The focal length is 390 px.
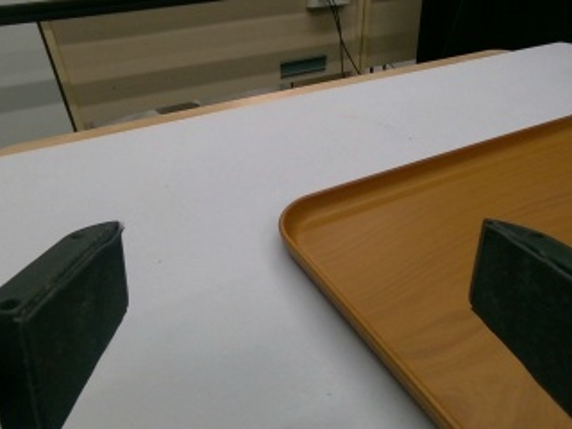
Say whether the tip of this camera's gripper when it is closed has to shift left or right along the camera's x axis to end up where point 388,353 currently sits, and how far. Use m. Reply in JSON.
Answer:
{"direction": "right", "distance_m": 0.037}

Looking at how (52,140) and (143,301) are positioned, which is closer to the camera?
(143,301)

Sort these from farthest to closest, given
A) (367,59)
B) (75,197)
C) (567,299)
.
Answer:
(367,59)
(75,197)
(567,299)

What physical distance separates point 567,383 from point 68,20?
4.565 feet

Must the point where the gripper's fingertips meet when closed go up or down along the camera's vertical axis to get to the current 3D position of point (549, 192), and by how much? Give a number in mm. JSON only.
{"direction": "up", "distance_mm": 22}

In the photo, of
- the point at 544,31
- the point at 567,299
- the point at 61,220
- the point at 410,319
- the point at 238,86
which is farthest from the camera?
the point at 238,86

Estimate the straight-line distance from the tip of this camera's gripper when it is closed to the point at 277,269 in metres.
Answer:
0.095

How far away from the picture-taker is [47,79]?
1135mm

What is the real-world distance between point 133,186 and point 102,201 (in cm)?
2.6

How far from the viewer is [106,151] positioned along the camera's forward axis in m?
0.346

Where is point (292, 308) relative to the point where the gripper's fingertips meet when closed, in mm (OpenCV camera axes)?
(2, 37, 69)

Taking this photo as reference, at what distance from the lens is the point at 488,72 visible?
0.510 metres

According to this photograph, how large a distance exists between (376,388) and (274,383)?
3.8 cm

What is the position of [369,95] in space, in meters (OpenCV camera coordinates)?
(0.093, -0.135, 0.449)

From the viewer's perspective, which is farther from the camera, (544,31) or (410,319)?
(544,31)

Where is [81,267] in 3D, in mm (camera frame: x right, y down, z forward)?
(-39, 10, 70)

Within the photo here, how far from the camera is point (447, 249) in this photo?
0.698 feet

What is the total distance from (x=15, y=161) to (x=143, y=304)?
0.246 m

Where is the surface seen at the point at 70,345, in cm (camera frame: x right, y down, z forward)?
(-3.9, 2.4, 6.7)

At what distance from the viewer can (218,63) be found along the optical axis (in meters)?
1.391

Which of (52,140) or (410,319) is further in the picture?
(52,140)

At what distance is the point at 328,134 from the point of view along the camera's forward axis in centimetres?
35.8

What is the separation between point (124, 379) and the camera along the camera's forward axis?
0.497 feet

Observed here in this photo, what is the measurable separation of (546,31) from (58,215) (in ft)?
4.431

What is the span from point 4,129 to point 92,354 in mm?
1378

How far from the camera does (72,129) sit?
1233 millimetres

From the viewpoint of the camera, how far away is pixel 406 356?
157 millimetres
